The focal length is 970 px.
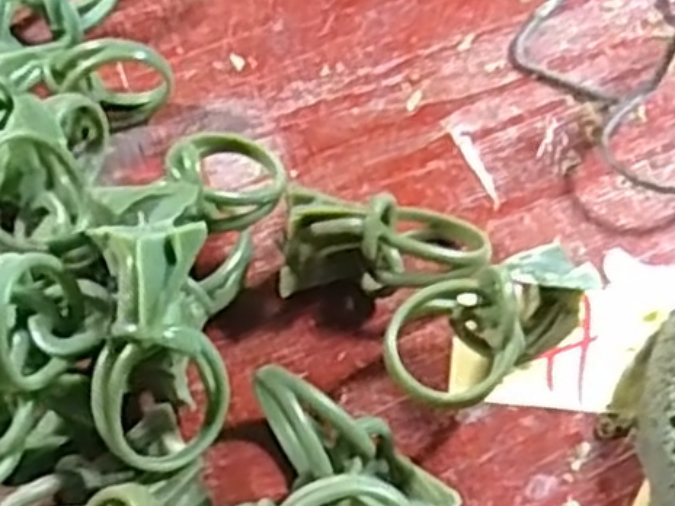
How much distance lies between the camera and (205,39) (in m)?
0.270

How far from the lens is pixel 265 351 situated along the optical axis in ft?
0.713

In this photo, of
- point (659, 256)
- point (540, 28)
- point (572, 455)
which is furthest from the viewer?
point (540, 28)

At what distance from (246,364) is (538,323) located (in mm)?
64

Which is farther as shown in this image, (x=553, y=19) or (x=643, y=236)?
(x=553, y=19)

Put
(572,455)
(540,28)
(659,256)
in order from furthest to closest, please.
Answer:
(540,28) > (659,256) > (572,455)

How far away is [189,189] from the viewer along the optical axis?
197mm

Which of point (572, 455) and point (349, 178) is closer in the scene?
point (572, 455)

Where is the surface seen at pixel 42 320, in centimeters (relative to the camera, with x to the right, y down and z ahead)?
(-5.7, 1.3, 19.2)

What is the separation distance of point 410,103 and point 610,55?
0.184 ft

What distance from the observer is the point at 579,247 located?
0.742 ft

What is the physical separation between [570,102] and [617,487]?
10.2 cm

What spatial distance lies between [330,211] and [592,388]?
0.068m

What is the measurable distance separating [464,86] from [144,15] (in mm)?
93

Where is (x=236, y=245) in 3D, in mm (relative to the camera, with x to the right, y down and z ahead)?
(-22, -2, 212)

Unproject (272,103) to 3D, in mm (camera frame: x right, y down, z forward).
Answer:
(-17, -39, 256)

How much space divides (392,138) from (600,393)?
8.4cm

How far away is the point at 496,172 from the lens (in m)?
0.240

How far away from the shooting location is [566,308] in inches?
8.20

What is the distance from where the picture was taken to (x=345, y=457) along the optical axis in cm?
18.8

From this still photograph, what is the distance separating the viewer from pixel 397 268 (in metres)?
0.213

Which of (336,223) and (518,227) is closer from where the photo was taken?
(336,223)

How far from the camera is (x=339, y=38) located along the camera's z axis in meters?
0.266
